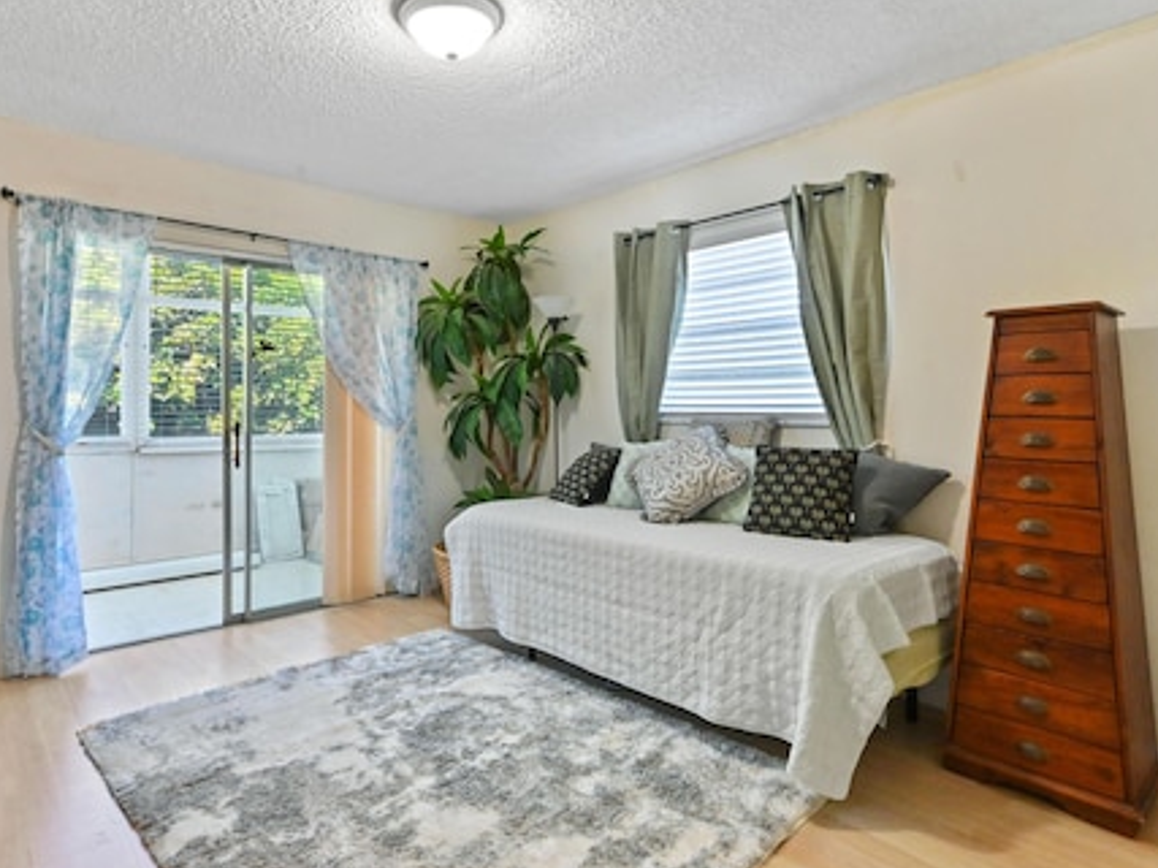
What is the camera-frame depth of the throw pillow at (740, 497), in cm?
308.0
